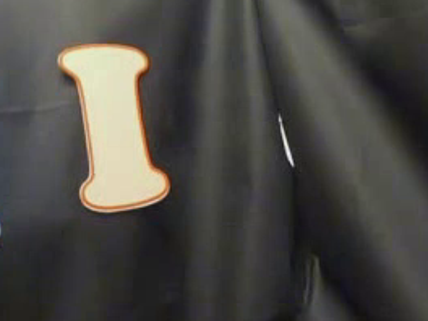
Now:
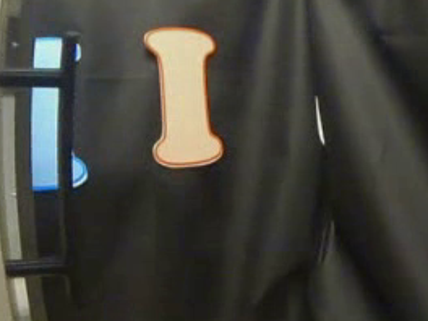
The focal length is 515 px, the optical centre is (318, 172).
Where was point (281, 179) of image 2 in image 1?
[246, 212]
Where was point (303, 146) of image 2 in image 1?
[269, 171]
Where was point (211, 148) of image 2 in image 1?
[154, 184]
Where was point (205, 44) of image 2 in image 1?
[135, 61]
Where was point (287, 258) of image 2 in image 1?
[266, 306]
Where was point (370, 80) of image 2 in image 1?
[335, 80]
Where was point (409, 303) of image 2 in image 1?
out of view
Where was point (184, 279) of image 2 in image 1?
out of view
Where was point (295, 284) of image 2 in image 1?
out of view
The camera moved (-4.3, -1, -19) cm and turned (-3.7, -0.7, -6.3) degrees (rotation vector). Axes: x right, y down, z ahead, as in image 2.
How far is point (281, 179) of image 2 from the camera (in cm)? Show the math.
In image 1: (246, 212)
Lens distortion: too large to triangulate
Depth ~ 108.5 cm
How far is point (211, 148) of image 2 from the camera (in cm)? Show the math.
In image 1: (154, 184)
Lens distortion: too large to triangulate
Depth ~ 102.3 cm
